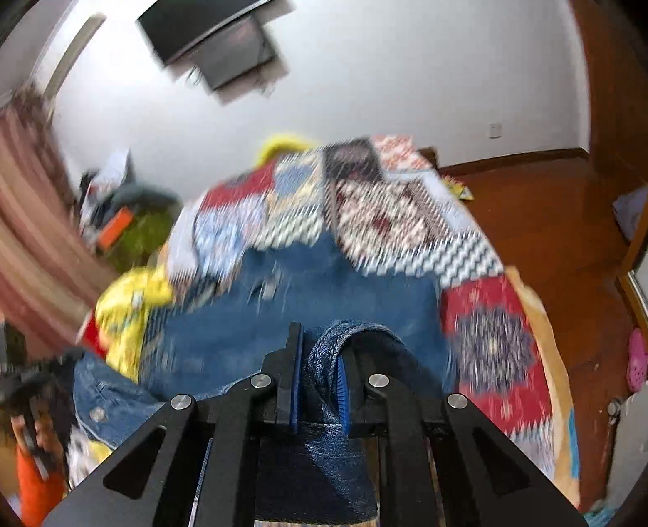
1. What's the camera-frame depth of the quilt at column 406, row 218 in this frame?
The camera is 51.2 centimetres from the quilt at column 406, row 218.
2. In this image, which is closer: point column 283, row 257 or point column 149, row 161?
Looks like point column 283, row 257.
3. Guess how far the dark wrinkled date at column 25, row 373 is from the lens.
I don't see the dark wrinkled date anywhere in the frame.
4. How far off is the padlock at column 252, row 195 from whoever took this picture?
This photo doesn't show any padlock.
